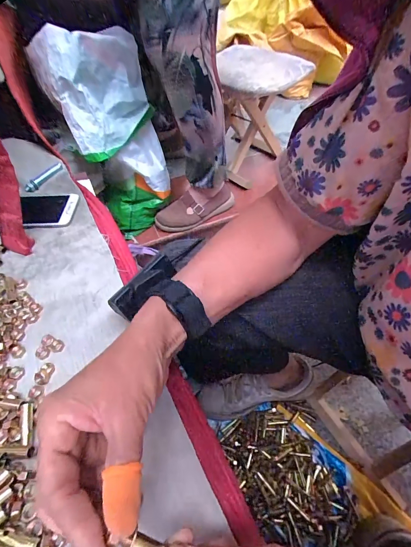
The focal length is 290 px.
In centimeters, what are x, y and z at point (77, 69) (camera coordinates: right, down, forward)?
(-23.7, -37.9, 54.7)

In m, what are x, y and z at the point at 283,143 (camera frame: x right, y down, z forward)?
(0.290, -0.485, 1.098)

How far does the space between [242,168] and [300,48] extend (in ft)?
2.400

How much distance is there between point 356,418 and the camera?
643 mm

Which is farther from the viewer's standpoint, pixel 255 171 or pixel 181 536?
pixel 255 171

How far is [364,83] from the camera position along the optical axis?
0.196 m

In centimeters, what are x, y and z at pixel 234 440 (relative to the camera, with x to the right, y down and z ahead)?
(6.1, 34.8, 61.3)

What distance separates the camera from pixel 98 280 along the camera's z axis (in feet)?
1.195

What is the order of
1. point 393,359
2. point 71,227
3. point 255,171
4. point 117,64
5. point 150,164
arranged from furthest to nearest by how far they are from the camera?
point 255,171
point 150,164
point 117,64
point 71,227
point 393,359

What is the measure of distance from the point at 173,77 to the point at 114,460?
666mm

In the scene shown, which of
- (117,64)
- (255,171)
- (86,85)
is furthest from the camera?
(255,171)

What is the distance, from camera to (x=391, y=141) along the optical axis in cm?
20.0

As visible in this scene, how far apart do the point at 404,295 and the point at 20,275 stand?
1.398 feet

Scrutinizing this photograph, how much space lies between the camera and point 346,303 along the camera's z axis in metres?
0.356

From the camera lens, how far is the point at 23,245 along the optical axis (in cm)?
39.7

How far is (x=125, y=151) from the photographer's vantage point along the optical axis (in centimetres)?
69.9

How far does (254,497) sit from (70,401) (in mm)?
528

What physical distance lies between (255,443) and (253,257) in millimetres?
469

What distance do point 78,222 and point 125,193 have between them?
380 mm

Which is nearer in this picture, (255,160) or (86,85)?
(86,85)

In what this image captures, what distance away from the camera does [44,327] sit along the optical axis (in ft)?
1.070

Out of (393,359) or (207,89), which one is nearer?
(393,359)

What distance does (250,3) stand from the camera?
67.60 inches
